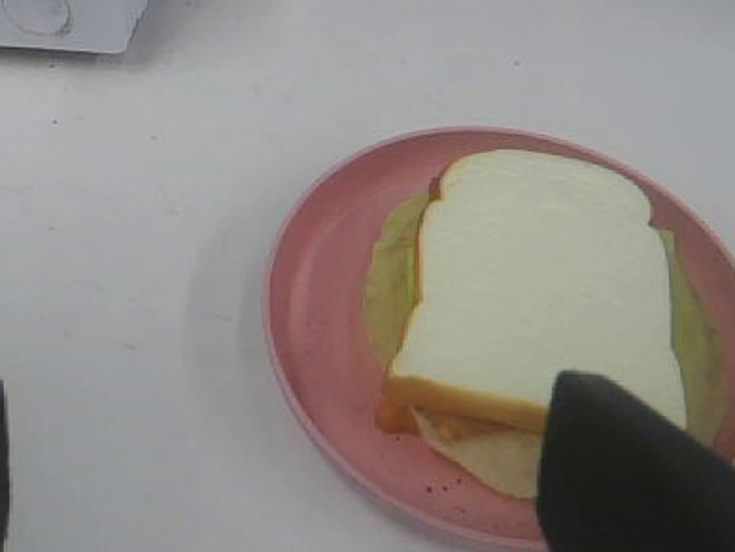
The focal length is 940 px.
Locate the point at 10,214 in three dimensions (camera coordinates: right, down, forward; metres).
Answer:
(-0.177, -0.030, 0.454)

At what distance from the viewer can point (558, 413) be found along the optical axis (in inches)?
4.72

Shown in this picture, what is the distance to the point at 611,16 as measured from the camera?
0.590m

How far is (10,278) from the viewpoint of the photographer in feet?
1.411

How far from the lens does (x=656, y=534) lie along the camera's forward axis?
97 millimetres

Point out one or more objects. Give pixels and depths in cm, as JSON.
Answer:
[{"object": "pink plate", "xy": [314, 310], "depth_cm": 43.0}, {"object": "sandwich", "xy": [537, 288], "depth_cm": 39.0}]

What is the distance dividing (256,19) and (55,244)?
7.99 inches

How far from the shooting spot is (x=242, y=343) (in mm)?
418

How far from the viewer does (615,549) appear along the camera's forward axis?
0.107 metres

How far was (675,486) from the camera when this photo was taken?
3.70 inches

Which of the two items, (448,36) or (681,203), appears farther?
(448,36)

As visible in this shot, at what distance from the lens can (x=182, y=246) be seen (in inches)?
17.72

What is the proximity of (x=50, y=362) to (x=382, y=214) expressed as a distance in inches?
6.68

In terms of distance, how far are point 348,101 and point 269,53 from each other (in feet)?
0.200

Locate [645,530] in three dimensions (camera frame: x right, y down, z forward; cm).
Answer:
(2.7, 2.5, 10.0)

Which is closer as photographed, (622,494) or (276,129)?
(622,494)

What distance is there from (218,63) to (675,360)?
30.0cm

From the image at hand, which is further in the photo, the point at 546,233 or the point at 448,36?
the point at 448,36
